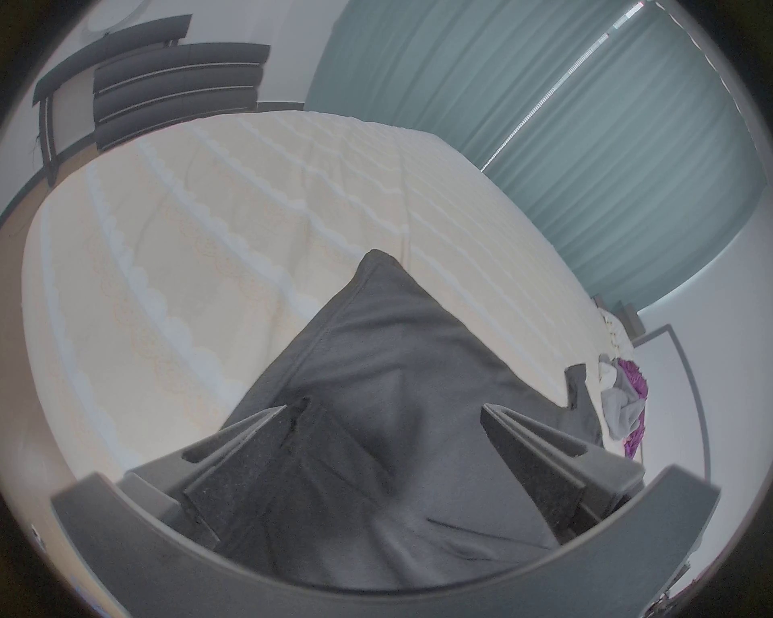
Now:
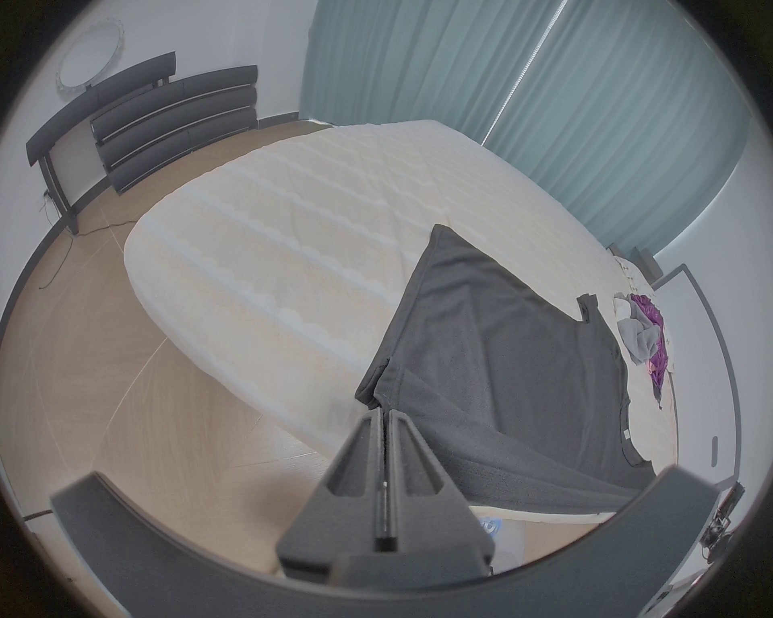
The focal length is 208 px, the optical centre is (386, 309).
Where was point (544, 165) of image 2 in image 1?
[544, 203]
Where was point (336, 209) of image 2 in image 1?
[220, 207]
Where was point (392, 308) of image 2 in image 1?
[222, 412]
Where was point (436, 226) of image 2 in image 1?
[373, 253]
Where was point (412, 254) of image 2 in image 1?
[306, 300]
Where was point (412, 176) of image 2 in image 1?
[373, 177]
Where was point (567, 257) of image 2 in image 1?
[557, 311]
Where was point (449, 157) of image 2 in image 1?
[436, 169]
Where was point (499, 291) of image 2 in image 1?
[457, 378]
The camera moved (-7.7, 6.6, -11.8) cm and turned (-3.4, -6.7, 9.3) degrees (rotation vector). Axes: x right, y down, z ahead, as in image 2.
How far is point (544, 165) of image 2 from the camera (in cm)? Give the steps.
In image 1: (544, 203)
Lens distortion: too large to triangulate
Estimated depth ≈ 99.6 cm
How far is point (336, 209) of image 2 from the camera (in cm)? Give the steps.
In image 1: (220, 207)
Lens distortion: too large to triangulate
Estimated depth ≈ 27.9 cm
